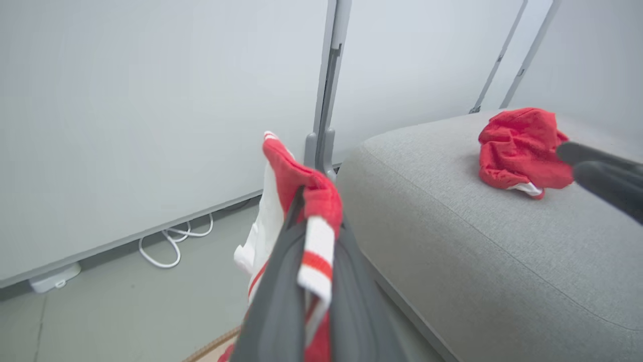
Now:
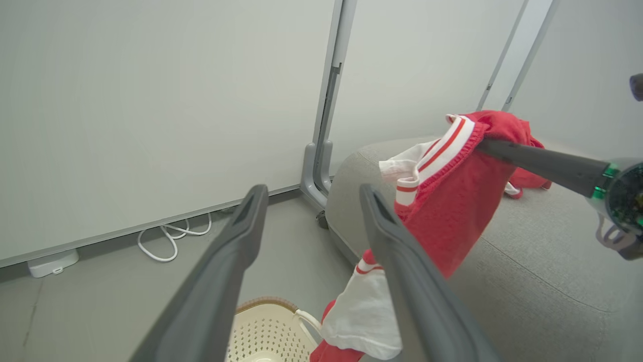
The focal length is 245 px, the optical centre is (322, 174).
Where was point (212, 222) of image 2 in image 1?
[213, 221]
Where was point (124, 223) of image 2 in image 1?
[122, 232]
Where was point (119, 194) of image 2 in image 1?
[112, 204]
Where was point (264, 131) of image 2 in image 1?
[260, 125]
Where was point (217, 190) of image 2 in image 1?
[216, 190]
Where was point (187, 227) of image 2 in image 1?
[188, 229]
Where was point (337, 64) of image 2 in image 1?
[337, 46]
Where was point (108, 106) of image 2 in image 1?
[87, 115]
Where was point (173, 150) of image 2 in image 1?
[163, 154]
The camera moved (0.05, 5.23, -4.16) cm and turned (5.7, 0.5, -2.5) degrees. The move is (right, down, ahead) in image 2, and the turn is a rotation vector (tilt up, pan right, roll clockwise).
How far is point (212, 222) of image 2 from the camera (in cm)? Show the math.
In image 1: (213, 221)
Lens distortion: small
Corrected for the turn = (213, 221) rotated by (-5.7, -0.5, 2.5) degrees = (205, 242)
Parallax in y = 242 − 222 = 20 px
Pixels from centre = 242 − 174 = 68 px
Depth = (focal length × move down − pixels from centre × move ahead) / parallax = (245 × 5.23 − 68 × (-4.16)) / 20 = (1281.35 − (-282.88)) / 20 = 1564.23 / 20 = 78.2 cm
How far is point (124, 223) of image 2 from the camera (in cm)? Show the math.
In image 1: (122, 232)
Lens distortion: small
Corrected for the turn = (122, 232) rotated by (-5.7, -0.5, 2.5) degrees = (110, 250)
Parallax in y = 250 − 223 = 27 px
Pixels from centre = 250 − 174 = 76 px
Depth = (focal length × move down − pixels from centre × move ahead) / parallax = (245 × 5.23 − 76 × (-4.16)) / 27 = (1281.35 − (-316.16)) / 27 = 1597.51 / 27 = 59.2 cm
